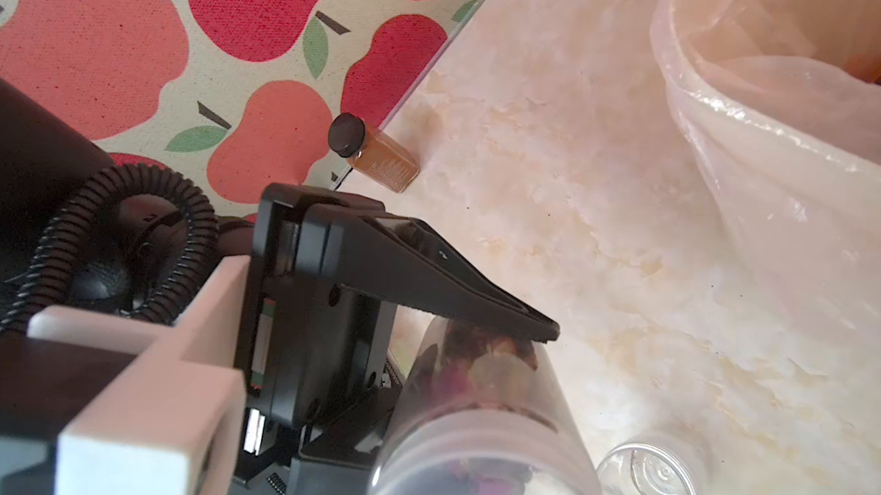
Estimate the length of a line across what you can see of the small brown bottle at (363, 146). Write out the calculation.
Physical size ≈ 11.0 cm
Opposite edges: (331, 125), (413, 180)
Size in the image = √((413 - 331)² + (180 - 125)²) = 99 px
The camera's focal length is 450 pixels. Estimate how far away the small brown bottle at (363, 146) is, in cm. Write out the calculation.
Distance = focal length × physical size / size in the image = 450 × 11.0 / 99 = 50.0 cm
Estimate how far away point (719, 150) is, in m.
0.176
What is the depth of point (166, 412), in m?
0.086
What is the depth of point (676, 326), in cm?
39.5
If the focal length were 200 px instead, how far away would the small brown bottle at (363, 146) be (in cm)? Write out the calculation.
Distance = focal length × physical size / size in the image = 200 × 11.0 / 99 = 22.2 cm
